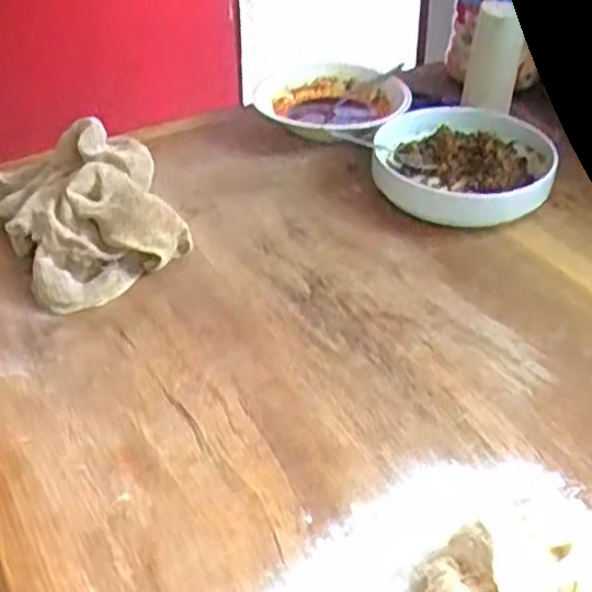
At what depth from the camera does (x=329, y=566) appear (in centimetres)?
53.2

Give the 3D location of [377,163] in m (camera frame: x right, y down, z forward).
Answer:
(0.093, -0.150, 0.889)

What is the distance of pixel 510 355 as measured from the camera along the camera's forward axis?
67.0cm

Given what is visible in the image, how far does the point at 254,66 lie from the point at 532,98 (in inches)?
53.56

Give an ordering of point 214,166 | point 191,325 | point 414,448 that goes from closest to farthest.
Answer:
point 414,448 < point 191,325 < point 214,166

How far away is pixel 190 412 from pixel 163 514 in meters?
0.096

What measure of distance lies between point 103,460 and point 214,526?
0.361 feet

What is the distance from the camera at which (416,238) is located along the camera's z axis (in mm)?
829

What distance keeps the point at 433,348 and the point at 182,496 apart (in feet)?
0.834

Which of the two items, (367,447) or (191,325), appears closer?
(367,447)

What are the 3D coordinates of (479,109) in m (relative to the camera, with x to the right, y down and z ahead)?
(0.216, -0.219, 0.917)

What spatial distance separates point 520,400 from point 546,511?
115 mm

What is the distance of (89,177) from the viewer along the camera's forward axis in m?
0.824

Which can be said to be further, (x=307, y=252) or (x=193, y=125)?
(x=193, y=125)

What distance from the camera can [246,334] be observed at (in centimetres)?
70.3

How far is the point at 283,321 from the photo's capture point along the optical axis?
71.5cm

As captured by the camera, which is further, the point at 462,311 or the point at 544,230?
the point at 544,230

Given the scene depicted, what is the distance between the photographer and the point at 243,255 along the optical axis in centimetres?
79.4

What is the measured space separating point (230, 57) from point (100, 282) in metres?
1.632

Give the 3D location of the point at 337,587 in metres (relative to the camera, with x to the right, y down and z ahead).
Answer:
(0.028, 0.196, 0.518)

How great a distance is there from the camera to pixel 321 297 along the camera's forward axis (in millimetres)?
746

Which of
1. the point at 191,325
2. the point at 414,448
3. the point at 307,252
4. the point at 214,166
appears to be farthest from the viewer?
the point at 214,166

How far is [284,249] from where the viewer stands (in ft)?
2.637
